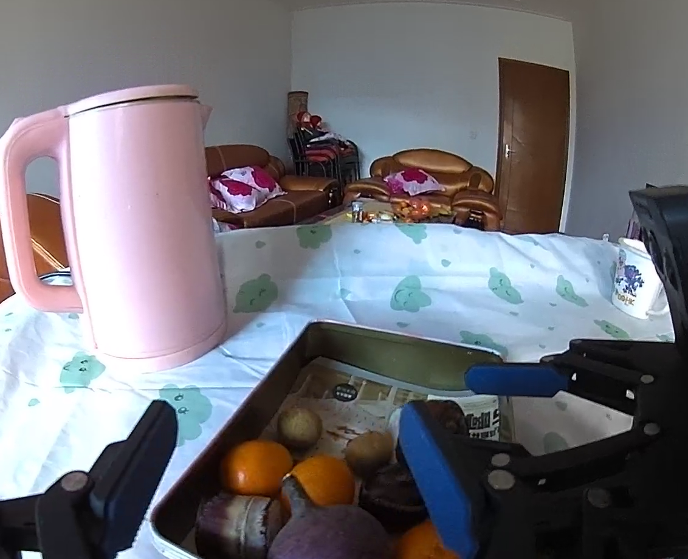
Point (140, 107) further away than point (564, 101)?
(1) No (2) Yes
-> (1) No
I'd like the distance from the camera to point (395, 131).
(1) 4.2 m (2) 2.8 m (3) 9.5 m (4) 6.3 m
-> (1) 4.2 m
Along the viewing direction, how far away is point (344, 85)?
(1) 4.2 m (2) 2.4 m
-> (1) 4.2 m
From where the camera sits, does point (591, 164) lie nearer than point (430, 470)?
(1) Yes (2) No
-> (2) No
